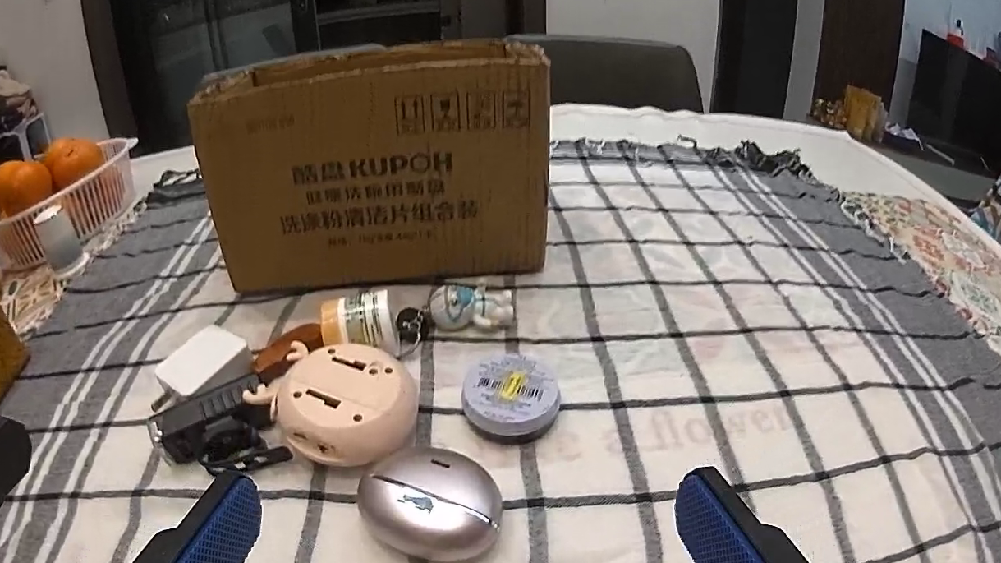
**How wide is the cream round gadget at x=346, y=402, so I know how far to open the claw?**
Around 2.8 in across.

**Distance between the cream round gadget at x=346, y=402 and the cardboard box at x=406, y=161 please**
It's about 6.1 in.

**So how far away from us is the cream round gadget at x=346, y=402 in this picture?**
Its depth is about 9.1 in.

